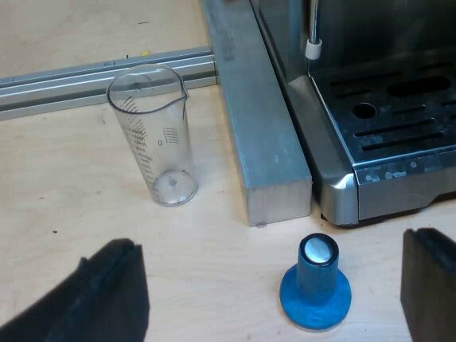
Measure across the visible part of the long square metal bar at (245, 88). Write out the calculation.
True size ~ 5.0 cm
Endpoints: (221, 94), (276, 82)
Size in pixels = sqrt((276 - 221)**2 + (94 - 82)**2) = 56 px
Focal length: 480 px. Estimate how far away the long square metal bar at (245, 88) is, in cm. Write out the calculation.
Distance from the camera = focal length * true size / size in pixels = 480 * 5.0 / 56 = 42.9 cm
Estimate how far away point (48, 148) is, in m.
0.456
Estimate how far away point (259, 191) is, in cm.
35.7
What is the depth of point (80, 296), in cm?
8.7
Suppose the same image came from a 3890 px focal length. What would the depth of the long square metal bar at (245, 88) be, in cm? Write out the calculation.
Distance from the camera = focal length * true size / size in pixels = 3890 * 5.0 / 56 = 347.3 cm
